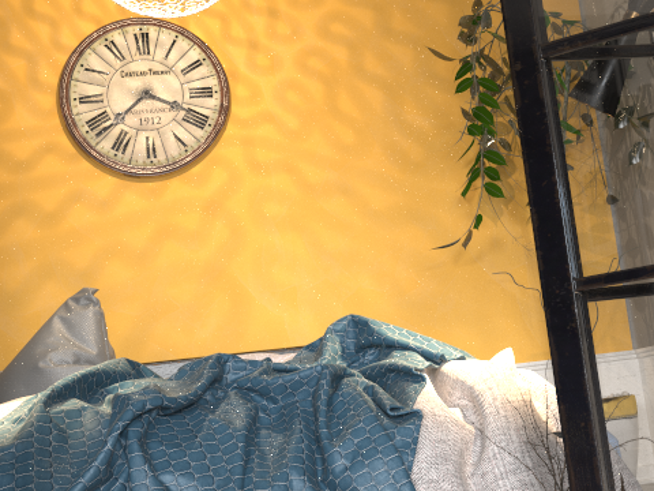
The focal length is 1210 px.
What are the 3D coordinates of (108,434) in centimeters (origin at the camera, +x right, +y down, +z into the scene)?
(-50, 43, 290)

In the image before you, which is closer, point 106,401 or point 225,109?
point 106,401

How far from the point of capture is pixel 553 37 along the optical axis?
9.07 ft

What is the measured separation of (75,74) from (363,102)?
127 centimetres

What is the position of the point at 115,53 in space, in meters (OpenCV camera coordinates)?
(-0.92, -0.84, 5.33)

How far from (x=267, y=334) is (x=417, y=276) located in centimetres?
72

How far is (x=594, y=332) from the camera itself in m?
2.67

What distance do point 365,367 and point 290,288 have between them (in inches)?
75.5

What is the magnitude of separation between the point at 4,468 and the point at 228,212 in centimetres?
254

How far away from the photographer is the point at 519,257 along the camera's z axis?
553cm

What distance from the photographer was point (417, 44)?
5624 mm

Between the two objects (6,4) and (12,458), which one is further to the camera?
(6,4)

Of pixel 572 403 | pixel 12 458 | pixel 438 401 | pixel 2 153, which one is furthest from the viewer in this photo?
pixel 2 153

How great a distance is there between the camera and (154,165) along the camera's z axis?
17.4 feet

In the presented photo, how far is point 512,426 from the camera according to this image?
3.09 metres

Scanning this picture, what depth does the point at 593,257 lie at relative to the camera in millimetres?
2680

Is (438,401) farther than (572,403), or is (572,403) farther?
(438,401)

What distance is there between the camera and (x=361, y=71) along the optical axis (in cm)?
556

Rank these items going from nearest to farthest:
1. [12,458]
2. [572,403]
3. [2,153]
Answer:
[572,403] < [12,458] < [2,153]

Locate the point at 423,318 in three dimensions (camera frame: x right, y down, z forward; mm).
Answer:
(431, 325, 5411)

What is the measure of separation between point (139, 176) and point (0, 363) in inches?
37.3

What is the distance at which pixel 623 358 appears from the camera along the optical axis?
2.63 meters

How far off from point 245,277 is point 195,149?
60 centimetres
